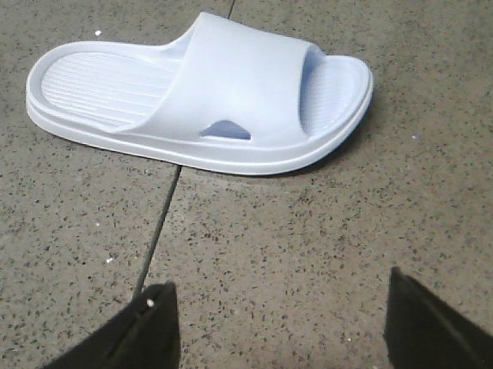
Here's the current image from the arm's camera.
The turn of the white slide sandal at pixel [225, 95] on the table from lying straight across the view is 9 degrees.
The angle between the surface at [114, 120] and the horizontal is 4 degrees.
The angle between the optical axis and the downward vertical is 36 degrees.
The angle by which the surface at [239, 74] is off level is 18 degrees.
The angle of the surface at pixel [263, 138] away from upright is 35 degrees.
